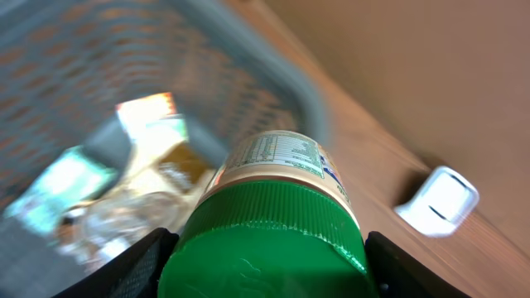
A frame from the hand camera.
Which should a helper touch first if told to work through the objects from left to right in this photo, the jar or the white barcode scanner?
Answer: the jar
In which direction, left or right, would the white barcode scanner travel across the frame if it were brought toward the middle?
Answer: left
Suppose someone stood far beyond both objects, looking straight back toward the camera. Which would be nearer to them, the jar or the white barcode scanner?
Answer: the white barcode scanner
